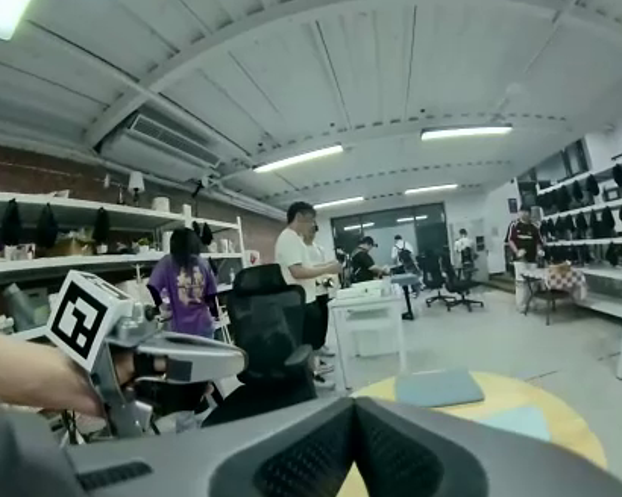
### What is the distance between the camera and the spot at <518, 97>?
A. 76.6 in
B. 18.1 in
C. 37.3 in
A. 76.6 in

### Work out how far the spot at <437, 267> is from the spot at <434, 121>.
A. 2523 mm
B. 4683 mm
A. 2523 mm

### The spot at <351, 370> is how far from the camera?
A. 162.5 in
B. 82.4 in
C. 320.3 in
B. 82.4 in

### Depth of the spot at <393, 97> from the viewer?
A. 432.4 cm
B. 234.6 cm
B. 234.6 cm

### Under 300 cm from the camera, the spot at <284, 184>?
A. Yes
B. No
B. No

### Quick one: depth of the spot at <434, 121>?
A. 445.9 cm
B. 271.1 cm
B. 271.1 cm

